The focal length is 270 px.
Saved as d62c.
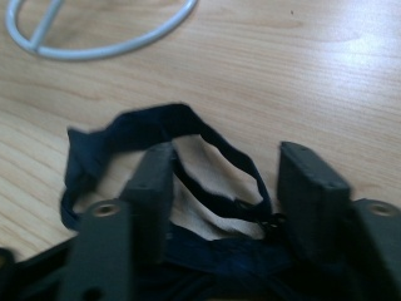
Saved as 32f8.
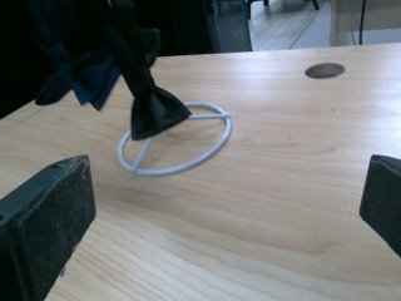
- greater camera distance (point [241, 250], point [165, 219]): Point [165, 219]
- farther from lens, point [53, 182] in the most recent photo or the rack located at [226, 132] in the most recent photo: The rack located at [226, 132] in the most recent photo
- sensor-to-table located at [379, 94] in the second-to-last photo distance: 5.2 inches
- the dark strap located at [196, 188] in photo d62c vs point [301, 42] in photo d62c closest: The dark strap located at [196, 188] in photo d62c
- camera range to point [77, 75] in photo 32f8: 7.8 inches
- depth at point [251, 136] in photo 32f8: 11.3 inches
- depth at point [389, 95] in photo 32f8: 11.1 inches
